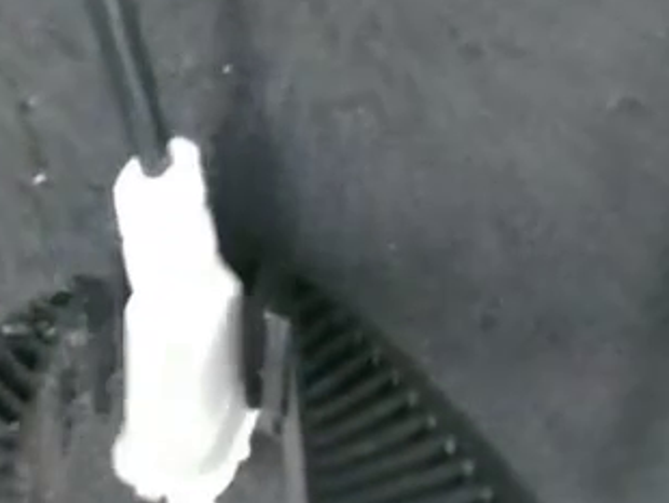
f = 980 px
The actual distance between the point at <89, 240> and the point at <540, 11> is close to 6 cm.
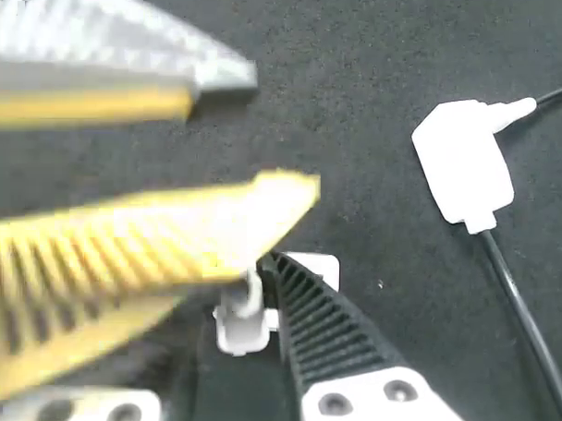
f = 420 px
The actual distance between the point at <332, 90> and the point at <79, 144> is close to 13 cm.
